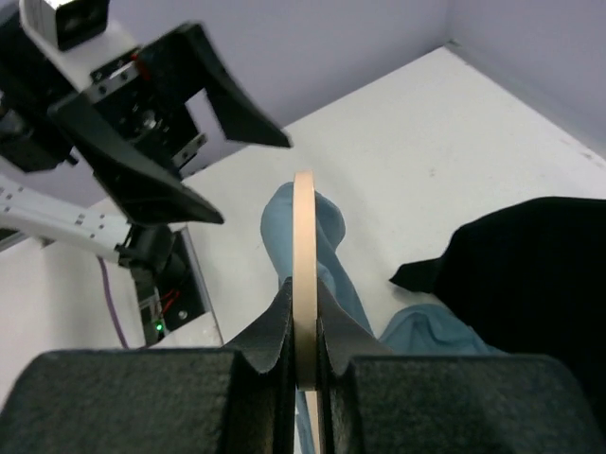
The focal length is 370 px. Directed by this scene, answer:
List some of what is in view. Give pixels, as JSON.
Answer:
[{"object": "hanger", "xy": [304, 236]}]

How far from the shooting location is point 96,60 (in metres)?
0.265

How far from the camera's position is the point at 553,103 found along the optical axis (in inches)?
27.39

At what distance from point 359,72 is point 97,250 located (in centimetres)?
68.0

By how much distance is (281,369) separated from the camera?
6.5cm

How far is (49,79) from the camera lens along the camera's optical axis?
0.946 ft

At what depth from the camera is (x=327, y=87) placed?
34.33 inches

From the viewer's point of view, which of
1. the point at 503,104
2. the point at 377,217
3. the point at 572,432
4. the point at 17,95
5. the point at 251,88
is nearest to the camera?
the point at 572,432

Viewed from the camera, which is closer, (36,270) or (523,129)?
(523,129)

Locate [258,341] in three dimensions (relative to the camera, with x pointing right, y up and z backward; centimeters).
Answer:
(-1.2, -2.5, -8.5)

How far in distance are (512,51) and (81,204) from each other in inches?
38.19

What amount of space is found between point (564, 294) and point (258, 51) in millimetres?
672

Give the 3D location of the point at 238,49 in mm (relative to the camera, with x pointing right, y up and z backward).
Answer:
(-142, 359, -724)

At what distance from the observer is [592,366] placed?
0.401 m

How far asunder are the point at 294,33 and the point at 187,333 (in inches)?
24.03

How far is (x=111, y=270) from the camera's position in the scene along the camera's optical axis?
73.4cm

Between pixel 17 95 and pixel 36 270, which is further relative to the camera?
pixel 36 270

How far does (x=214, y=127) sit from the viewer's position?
2.696 ft
